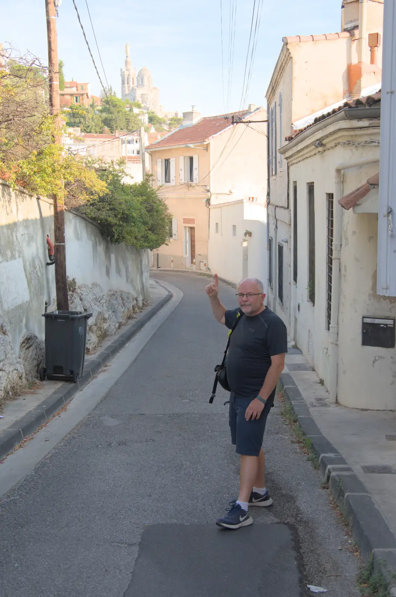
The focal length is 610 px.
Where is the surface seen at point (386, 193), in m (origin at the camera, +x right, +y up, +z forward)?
(1.43, 0.80, 4.59)

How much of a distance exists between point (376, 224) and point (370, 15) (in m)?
7.28

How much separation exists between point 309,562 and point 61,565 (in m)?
1.62

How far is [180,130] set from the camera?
1549 inches

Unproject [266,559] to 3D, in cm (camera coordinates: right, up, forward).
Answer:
(45, -172, 400)

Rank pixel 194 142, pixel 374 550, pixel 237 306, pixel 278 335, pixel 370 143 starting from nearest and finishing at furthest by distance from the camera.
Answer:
1. pixel 374 550
2. pixel 278 335
3. pixel 370 143
4. pixel 237 306
5. pixel 194 142

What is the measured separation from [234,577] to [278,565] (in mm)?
324

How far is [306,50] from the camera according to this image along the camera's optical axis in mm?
12648

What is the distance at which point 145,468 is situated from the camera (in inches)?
226

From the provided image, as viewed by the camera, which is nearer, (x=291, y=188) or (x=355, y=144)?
(x=355, y=144)

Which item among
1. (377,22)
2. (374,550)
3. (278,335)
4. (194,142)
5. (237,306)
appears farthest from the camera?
(194,142)

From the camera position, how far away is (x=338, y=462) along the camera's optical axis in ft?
17.6

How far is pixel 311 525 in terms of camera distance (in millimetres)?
4500

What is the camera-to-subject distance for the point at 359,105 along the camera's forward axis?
6727mm

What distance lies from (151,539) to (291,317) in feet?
27.9

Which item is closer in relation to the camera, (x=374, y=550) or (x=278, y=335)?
(x=374, y=550)

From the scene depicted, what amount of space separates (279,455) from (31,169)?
5.66 meters

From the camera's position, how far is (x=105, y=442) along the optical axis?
6.61 m

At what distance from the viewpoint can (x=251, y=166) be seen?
3522 cm

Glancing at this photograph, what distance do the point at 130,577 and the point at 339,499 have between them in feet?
5.97

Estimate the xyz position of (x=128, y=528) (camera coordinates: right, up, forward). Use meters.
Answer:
(-0.51, -1.71, 4.49)

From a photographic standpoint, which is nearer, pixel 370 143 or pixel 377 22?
pixel 370 143

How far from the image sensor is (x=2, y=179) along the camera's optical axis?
8.18m
